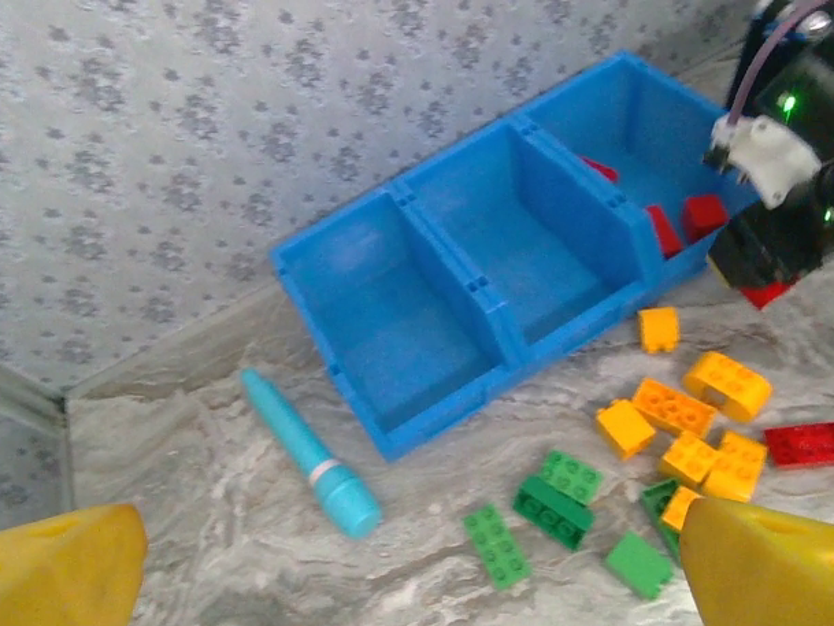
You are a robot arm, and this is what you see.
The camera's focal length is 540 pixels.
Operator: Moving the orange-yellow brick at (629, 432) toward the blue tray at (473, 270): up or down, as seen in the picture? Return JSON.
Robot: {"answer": "up"}
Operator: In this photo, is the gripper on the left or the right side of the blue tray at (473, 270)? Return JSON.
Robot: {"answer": "left"}
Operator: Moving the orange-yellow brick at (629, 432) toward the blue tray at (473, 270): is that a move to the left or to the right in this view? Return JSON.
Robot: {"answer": "left"}
